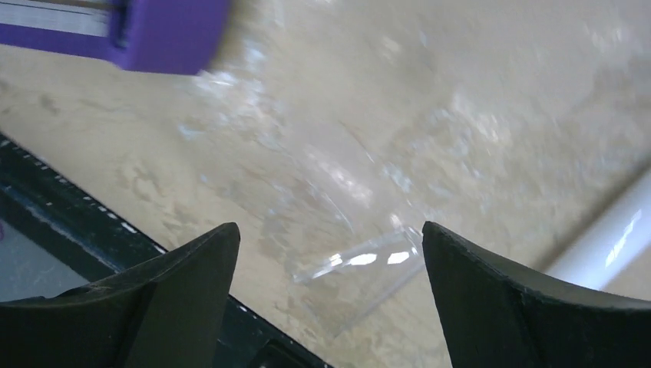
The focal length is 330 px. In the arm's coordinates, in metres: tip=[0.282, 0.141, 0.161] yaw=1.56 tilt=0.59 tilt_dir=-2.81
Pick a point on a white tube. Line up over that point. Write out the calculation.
White tube: pixel (616, 239)
Where the gripper would land: (367, 175)
Offset right in the picture ≈ 0.183 m
Offset up in the picture ≈ -0.032 m
Picture right, in the arm's axes = (cos(yaw), sin(yaw)) = (cos(1.56), sin(1.56)) = (0.011, 1.000)
Picture up, in the arm's axes = (-sin(yaw), cos(yaw)) = (-1.000, 0.011)
Move = offset right × picture right + offset up × picture up = 0.183 × (0.011, 1.000) + (-0.032) × (-1.000, 0.011) = (0.034, 0.183) m
Target = tip + move = (0.282, 0.141) + (0.034, 0.183) = (0.316, 0.324) m
Length of the move = √(0.034² + 0.183²) = 0.186 m
Lined up to begin with (within 0.02 m)? 0.186 ≥ 0.02, so no
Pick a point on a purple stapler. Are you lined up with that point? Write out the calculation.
Purple stapler: pixel (154, 36)
Where the gripper would land: (367, 175)
Offset right in the picture ≈ -0.140 m
Offset up in the picture ≈ 0.105 m
Picture right, in the arm's axes = (cos(yaw), sin(yaw)) = (cos(1.56), sin(1.56)) = (0.011, 1.000)
Picture up, in the arm's axes = (-sin(yaw), cos(yaw)) = (-1.000, 0.011)
Move = offset right × picture right + offset up × picture up = -0.140 × (0.011, 1.000) + 0.105 × (-1.000, 0.011) = (-0.107, -0.139) m
Target = tip + move = (0.282, 0.141) + (-0.107, -0.139) = (0.175, 0.002) m
Length of the move = √((-0.107)² + (-0.139)²) = 0.175 m
Lined up (within 0.02 m)? 0.175 ≥ 0.02, so no
